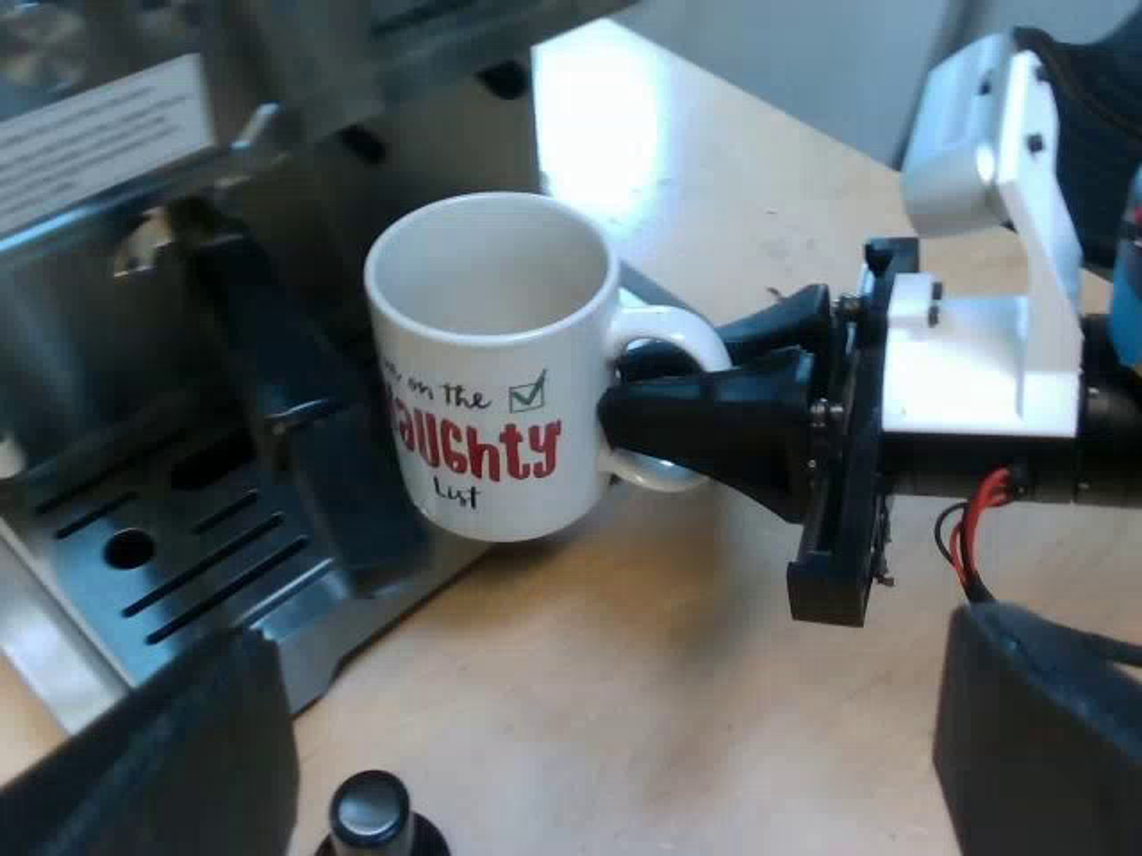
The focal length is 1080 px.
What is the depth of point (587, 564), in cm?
48.0
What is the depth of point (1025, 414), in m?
0.299
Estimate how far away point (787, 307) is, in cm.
36.4
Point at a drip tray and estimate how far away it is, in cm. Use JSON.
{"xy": [195, 537], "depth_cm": 40.6}
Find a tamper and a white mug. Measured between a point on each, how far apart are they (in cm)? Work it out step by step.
Tamper: at (372, 812), depth ≈ 32.9 cm
White mug: at (480, 386), depth ≈ 32.4 cm
Offset in the image plane ≈ 13.3 cm
Depth offset = 32.9 - 32.4 = 0.5 cm
Straight-line distance = √(offset in the image plane² + depth offset²) = √(13.3² + 0.5²) = 13.3 cm
